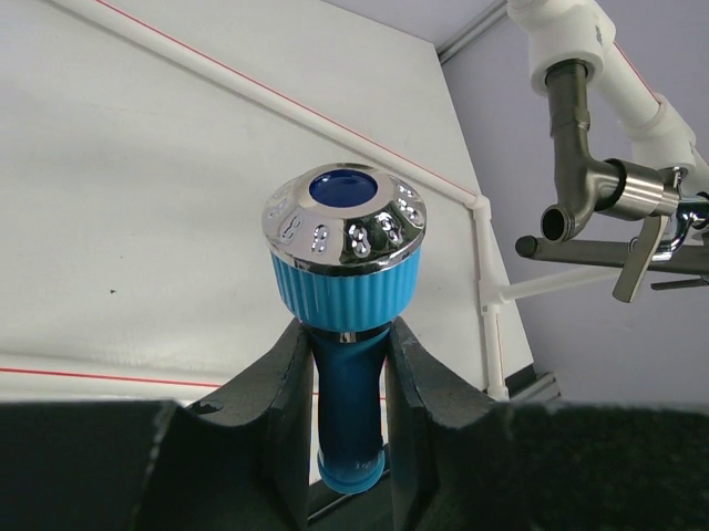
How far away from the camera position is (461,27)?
90.9cm

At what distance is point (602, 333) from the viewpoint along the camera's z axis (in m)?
0.801

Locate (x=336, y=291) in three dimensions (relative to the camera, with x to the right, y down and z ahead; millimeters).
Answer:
(-5, 5, 104)

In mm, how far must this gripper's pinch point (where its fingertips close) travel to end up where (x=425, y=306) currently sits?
550

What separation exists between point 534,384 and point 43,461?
2.961ft

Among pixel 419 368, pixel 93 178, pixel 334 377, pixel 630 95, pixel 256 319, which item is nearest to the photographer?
pixel 419 368

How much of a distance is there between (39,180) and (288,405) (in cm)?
43.8

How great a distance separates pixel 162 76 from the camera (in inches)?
19.91

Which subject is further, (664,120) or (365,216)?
(664,120)

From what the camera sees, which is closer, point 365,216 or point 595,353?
point 365,216

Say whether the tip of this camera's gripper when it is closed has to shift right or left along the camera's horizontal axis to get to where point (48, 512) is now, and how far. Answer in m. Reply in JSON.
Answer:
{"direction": "left", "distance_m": 0.020}

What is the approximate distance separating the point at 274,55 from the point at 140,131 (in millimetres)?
254

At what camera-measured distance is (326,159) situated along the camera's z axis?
0.638 meters

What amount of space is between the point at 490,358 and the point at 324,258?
0.698m

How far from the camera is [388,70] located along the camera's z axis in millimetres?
802

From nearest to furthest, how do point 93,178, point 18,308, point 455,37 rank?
point 18,308
point 93,178
point 455,37

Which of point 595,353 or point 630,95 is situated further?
point 595,353

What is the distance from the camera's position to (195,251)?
0.474m

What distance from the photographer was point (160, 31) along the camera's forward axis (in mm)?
516

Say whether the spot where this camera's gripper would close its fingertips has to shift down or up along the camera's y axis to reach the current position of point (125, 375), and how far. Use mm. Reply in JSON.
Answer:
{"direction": "down", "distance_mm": 78}

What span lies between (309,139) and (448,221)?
0.982 feet

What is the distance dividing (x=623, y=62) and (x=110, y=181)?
452mm

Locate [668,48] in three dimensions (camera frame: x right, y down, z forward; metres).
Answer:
(0.500, -0.360, 0.690)

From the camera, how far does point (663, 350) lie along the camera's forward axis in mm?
731

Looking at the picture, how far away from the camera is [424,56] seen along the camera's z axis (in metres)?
0.899

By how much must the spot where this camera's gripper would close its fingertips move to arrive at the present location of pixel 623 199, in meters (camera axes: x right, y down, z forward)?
(0.138, -0.054, 0.070)

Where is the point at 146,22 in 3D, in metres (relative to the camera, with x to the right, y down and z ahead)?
(-0.250, -0.297, 0.511)
